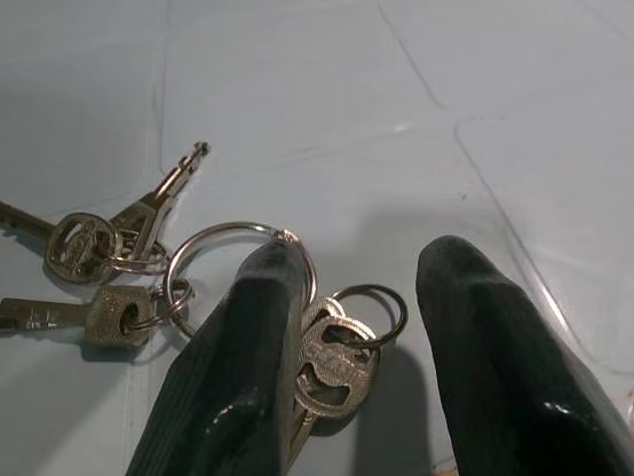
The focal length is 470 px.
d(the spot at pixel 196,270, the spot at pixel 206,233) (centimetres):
1
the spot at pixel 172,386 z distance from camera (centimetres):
7
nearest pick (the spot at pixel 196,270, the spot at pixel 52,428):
spot at pixel 52,428
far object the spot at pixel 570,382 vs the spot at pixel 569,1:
spot at pixel 569,1
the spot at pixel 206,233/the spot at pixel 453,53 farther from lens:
spot at pixel 453,53
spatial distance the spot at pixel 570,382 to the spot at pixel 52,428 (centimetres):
10
